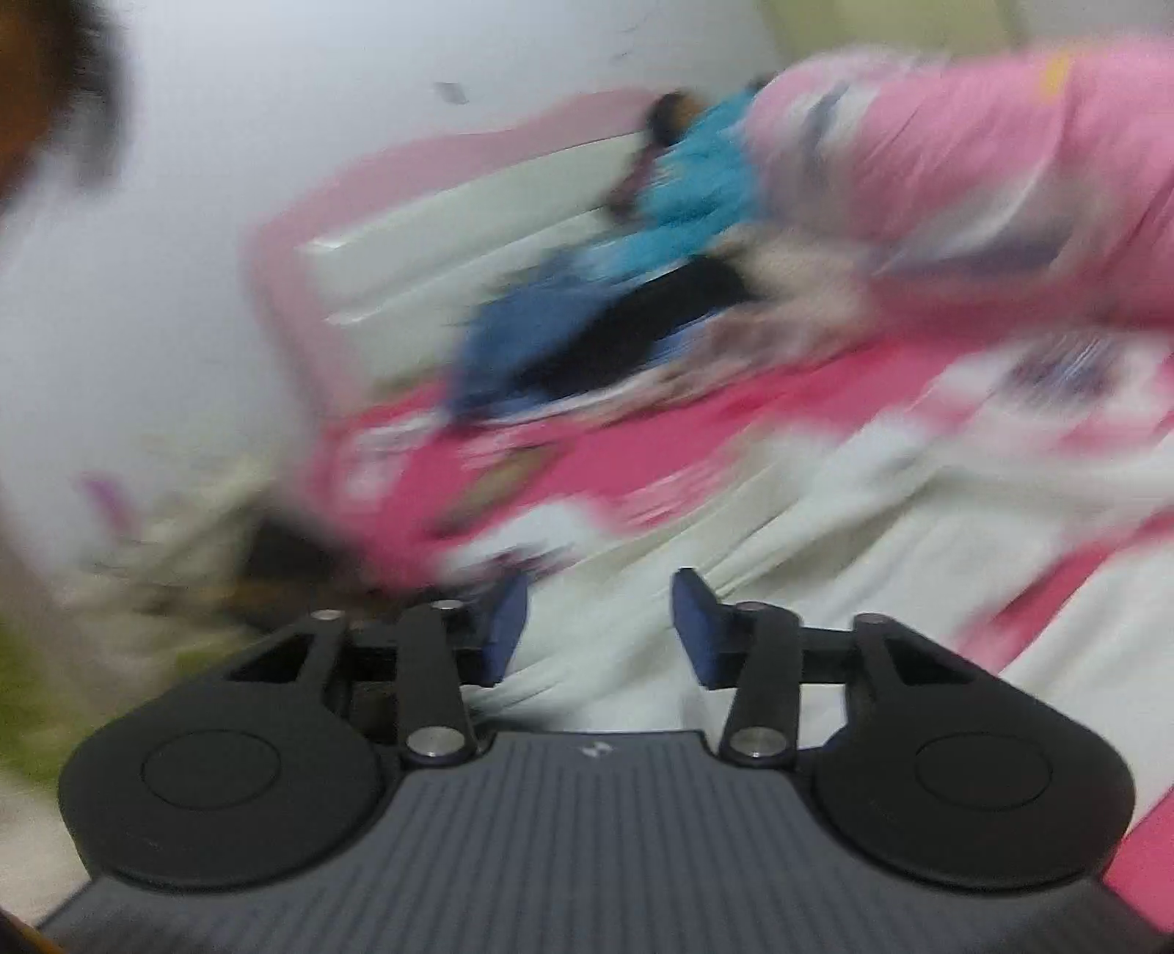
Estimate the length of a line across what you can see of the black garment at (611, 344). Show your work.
Real size ≈ 31.7 cm
Edges: (539, 391), (732, 268)
Size in the image = sqrt((732 - 539)^2 + (391 - 268)^2) = 229 px
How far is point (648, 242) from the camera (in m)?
1.031
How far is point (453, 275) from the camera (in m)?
1.323
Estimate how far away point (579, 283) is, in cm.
82.4
